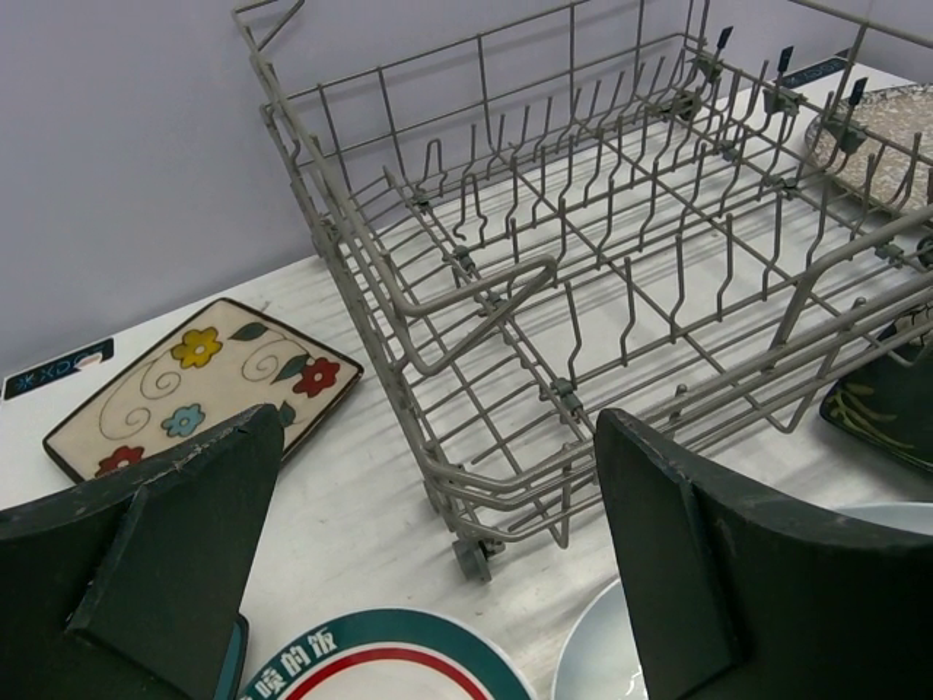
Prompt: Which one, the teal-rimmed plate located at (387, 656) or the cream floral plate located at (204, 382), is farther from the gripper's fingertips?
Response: cream floral plate

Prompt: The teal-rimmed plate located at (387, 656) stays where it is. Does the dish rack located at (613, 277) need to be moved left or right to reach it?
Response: left

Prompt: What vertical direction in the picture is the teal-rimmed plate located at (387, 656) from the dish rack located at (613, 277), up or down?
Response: down

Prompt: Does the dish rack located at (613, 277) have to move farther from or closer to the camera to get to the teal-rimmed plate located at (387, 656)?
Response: closer

